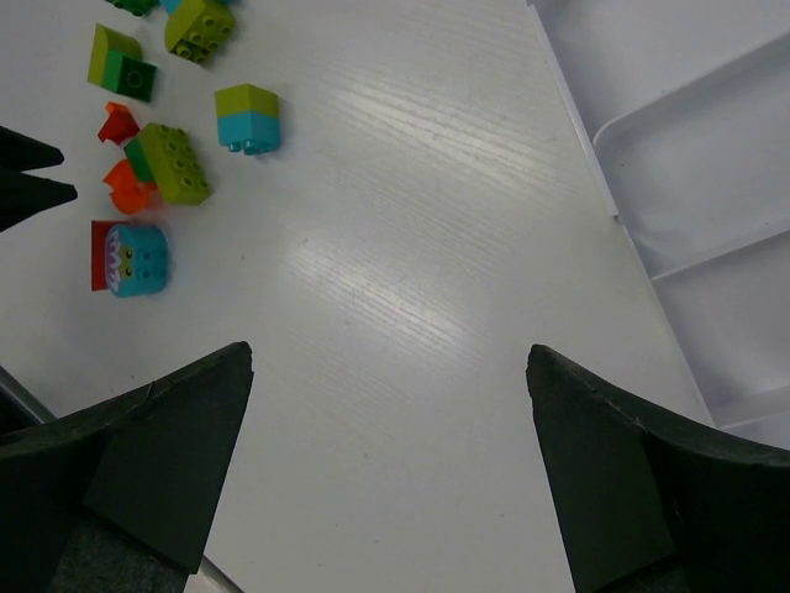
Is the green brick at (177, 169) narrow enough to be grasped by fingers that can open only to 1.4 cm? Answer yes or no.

no

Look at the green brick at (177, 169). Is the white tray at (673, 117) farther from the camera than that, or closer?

closer

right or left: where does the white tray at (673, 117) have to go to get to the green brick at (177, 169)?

left

